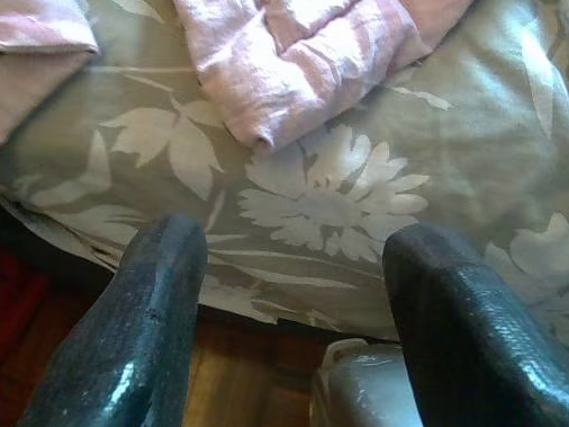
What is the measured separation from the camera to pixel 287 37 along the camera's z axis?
0.24 metres

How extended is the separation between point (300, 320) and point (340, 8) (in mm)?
281

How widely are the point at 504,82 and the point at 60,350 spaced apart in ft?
0.85

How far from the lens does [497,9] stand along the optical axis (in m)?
0.27

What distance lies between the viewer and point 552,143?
24.4 centimetres

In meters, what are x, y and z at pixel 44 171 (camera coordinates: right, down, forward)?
(-0.162, -0.028, 0.295)

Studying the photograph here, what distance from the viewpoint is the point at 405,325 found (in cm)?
9.4

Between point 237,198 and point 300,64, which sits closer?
point 300,64

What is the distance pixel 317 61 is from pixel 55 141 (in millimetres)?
169

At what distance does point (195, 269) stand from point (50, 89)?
0.748 feet

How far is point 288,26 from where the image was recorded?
0.24 metres

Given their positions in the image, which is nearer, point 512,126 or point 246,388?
point 512,126

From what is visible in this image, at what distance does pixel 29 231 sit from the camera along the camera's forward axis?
425 millimetres

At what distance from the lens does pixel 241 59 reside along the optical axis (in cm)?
22.9

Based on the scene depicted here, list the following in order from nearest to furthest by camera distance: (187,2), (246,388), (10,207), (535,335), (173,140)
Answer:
(535,335)
(187,2)
(173,140)
(10,207)
(246,388)

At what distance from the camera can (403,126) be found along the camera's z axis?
25.7 centimetres

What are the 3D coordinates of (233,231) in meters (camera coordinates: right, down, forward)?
(-0.036, 0.012, 0.307)

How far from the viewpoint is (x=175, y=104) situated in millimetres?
262

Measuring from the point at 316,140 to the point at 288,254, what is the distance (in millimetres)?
93

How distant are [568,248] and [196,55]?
0.749 ft

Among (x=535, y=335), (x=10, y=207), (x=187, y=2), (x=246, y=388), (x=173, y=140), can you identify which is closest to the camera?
(x=535, y=335)

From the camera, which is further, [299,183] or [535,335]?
[299,183]

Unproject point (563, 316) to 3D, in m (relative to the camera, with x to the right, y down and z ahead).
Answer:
(0.182, 0.067, 0.301)
